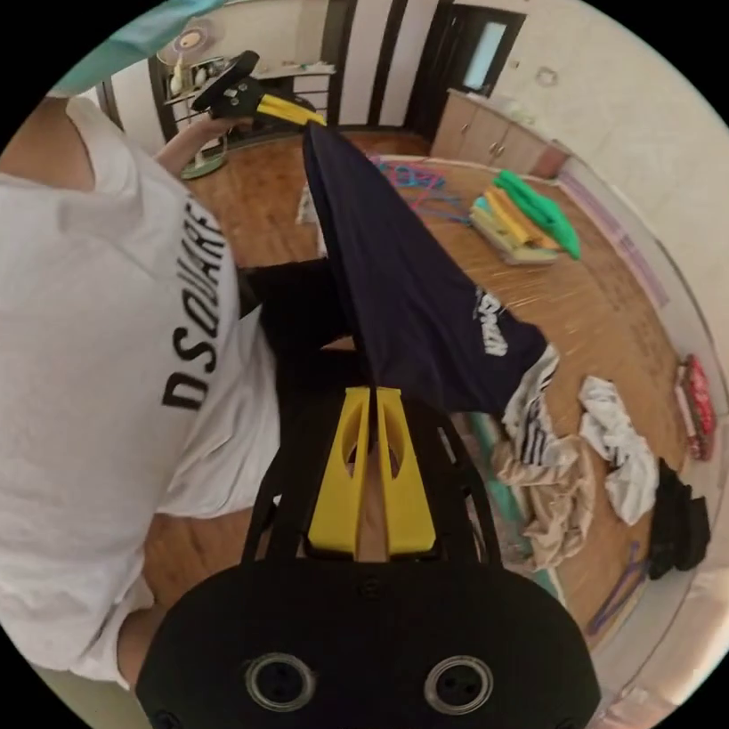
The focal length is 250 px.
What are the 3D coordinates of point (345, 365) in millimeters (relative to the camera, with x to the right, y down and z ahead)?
(-30, 1, 400)

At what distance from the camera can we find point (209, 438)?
21.1cm

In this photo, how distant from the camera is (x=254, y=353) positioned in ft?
0.980

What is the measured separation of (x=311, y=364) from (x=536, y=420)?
1.522 feet

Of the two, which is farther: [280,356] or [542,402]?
[542,402]

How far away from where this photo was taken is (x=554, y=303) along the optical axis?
68.2cm

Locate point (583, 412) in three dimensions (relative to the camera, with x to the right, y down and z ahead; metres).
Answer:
(0.624, 0.120, 0.536)

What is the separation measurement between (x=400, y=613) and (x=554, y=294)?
3.225 feet

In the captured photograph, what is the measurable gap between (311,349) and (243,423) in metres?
0.185

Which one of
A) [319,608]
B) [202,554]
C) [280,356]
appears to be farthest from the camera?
[202,554]

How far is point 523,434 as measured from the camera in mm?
437

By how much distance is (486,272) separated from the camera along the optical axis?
26.13 inches

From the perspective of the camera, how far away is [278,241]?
1319 millimetres

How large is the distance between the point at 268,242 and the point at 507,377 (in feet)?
4.615

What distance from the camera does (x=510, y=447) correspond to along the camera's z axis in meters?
0.444

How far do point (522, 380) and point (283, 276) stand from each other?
1.749 ft

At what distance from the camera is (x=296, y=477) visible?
0.071 m

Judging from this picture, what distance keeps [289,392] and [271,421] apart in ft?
0.181

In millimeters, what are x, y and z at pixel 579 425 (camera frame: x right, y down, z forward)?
(590, 153, 518)

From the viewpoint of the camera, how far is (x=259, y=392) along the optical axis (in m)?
0.295

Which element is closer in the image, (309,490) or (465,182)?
(309,490)

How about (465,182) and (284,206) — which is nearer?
(465,182)

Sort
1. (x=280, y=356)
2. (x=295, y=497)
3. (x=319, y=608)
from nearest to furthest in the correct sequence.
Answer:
1. (x=319, y=608)
2. (x=295, y=497)
3. (x=280, y=356)
